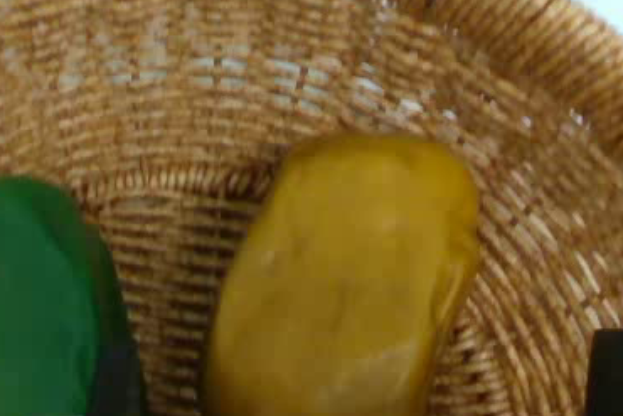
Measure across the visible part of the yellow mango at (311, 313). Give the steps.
Actual size ~ 4.9 cm
Edge pixels: (223, 287), (439, 353)
Apparent size = sqrt((439 - 223)**2 + (353 - 287)**2) = 226 px
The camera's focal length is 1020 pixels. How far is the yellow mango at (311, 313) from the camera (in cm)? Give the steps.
Distance from the camera = focal length * actual size / apparent size = 1020 * 4.9 / 226 = 22.1 cm
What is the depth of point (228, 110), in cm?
27.0
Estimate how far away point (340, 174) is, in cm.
22.9
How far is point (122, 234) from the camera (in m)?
0.274
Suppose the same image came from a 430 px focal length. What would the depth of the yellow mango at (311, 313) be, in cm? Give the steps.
Distance from the camera = focal length * actual size / apparent size = 430 * 4.9 / 226 = 9.3 cm
